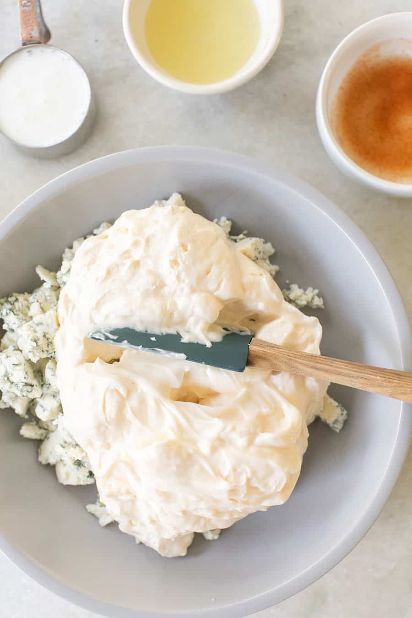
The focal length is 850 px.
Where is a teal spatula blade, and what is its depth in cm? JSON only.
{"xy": [173, 344], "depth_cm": 45.3}
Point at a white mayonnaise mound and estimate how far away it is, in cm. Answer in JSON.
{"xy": [176, 404], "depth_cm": 45.6}
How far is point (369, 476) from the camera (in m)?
0.487
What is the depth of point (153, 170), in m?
0.503
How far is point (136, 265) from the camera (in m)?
0.461
